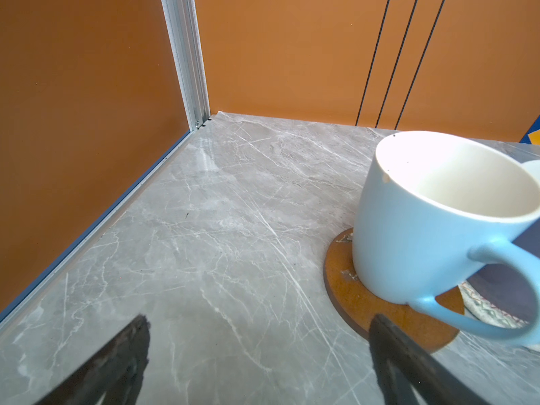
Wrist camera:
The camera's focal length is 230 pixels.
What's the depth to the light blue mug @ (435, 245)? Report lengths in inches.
4.9 in

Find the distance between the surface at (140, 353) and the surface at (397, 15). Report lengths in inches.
19.1 in

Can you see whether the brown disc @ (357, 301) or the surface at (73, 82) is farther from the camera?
the surface at (73, 82)

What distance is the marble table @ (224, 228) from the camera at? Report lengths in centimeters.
25.5 cm

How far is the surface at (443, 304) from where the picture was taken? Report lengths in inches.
7.5 in

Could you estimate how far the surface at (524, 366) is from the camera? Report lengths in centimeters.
17.1 cm

